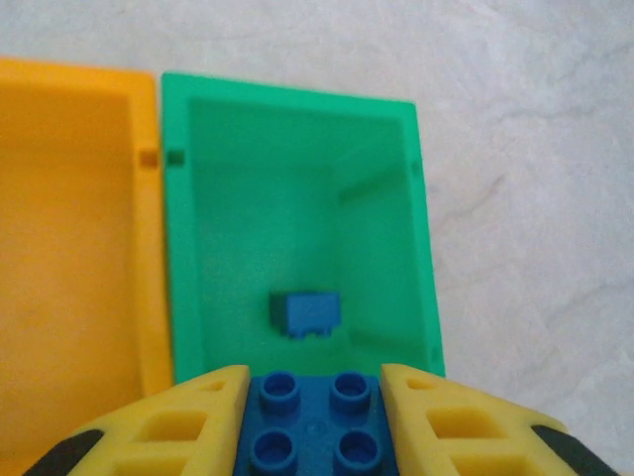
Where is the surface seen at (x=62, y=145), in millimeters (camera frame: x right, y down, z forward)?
(-119, -45, 184)

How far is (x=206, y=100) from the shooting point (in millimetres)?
154

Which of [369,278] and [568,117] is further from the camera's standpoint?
[568,117]

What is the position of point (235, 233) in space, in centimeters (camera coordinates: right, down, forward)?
(-4.5, -0.3, 22.8)

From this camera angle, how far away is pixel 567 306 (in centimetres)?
33.1

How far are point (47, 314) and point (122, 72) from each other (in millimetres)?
125

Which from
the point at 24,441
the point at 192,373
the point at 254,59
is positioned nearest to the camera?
the point at 192,373

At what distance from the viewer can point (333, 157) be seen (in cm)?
24.2

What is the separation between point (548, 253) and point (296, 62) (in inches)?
10.17

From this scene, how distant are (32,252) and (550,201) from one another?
378mm

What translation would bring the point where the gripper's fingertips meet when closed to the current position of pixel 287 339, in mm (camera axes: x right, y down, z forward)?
(-15, 25, 141)

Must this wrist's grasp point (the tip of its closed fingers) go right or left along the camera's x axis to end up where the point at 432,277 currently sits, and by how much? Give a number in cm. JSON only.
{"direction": "right", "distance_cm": 5.8}

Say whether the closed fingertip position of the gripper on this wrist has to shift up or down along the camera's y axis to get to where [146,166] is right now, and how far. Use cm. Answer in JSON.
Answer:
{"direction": "up", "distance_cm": 6.2}

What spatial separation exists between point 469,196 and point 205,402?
280mm

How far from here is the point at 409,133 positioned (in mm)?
191

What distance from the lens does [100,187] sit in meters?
0.204

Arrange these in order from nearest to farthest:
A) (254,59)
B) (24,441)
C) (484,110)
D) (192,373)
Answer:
1. (192,373)
2. (24,441)
3. (254,59)
4. (484,110)

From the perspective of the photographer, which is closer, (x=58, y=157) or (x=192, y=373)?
(x=192, y=373)

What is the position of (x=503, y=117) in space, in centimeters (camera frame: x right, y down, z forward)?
(16.2, -10.3, 32.6)

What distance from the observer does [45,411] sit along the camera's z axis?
185mm

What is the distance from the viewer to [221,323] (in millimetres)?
219

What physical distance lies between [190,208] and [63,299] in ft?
0.330

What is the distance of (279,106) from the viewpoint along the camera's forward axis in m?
0.166

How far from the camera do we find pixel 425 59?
0.985ft

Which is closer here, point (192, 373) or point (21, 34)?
point (192, 373)

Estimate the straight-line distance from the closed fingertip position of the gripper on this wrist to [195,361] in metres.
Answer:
0.065

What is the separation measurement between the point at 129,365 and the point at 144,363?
78 millimetres
